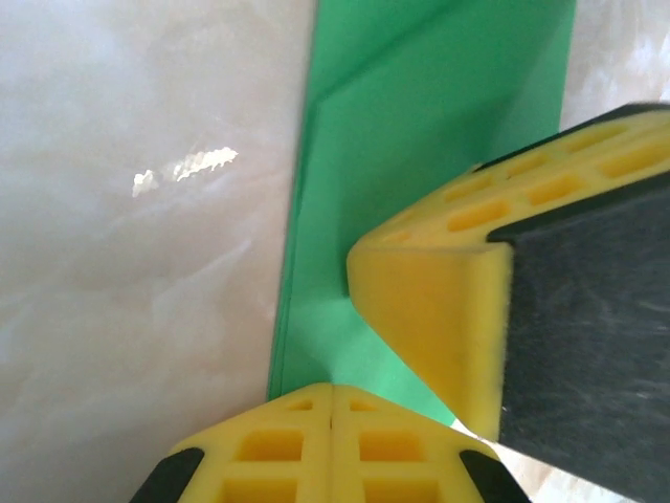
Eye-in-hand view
the green paper sheet located at (x=426, y=89) distance along gripper axis	3 cm
in-plane offset from the gripper's centerline to the green paper sheet located at (x=426, y=89)	2 cm to the right, 6 cm up
